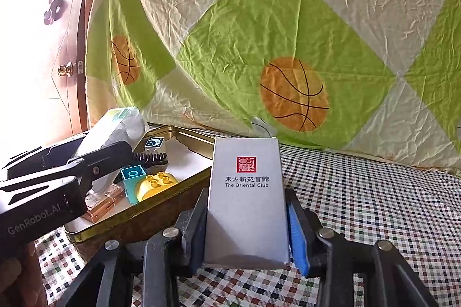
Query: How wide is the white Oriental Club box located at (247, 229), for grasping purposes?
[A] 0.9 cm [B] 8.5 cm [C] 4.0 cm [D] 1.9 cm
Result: [C] 4.0 cm
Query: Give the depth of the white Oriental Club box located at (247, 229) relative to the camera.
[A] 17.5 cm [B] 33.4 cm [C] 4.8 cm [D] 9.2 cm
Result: [D] 9.2 cm
